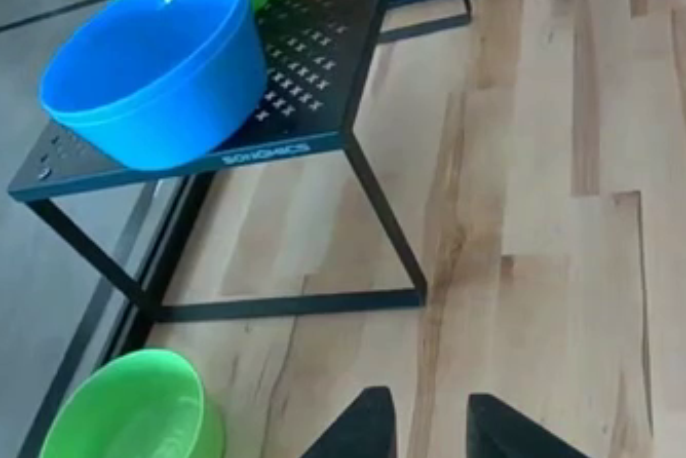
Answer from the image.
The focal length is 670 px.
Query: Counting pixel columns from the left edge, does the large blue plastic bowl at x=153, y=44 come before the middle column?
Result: yes
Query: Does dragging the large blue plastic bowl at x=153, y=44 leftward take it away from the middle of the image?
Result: yes
